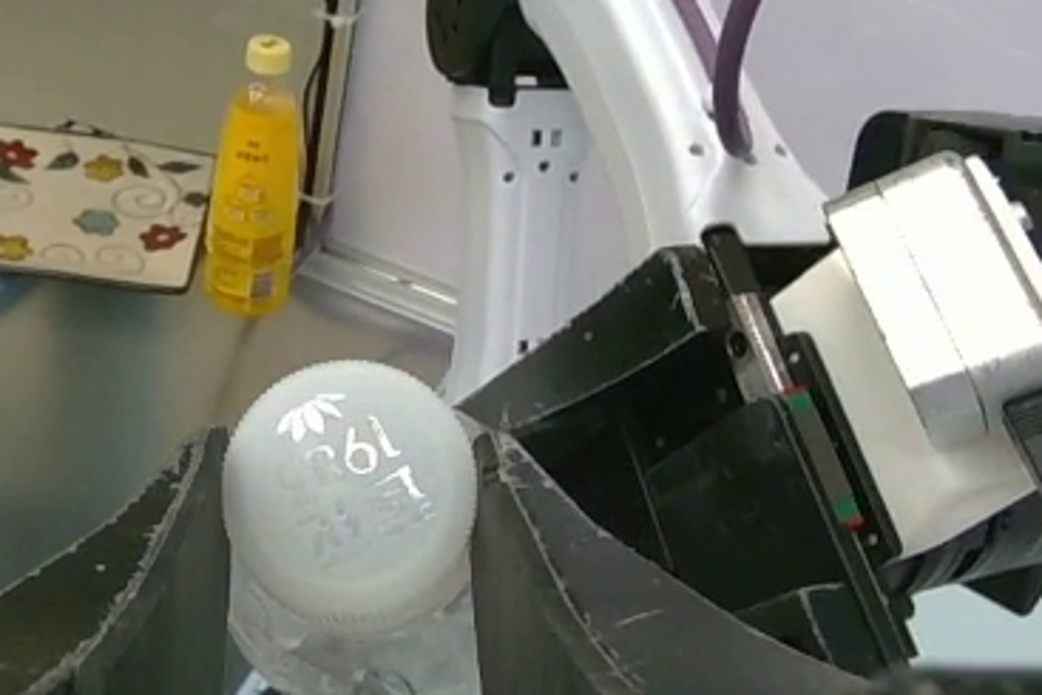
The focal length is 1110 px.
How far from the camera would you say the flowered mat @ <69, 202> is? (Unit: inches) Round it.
Somewhere near 37 inches.
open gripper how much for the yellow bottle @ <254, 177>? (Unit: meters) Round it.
Close to 0.06 meters.
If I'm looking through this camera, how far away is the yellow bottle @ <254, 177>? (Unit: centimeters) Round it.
Roughly 81 centimeters.
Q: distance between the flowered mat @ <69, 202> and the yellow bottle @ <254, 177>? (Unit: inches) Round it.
Best guess: 9 inches.
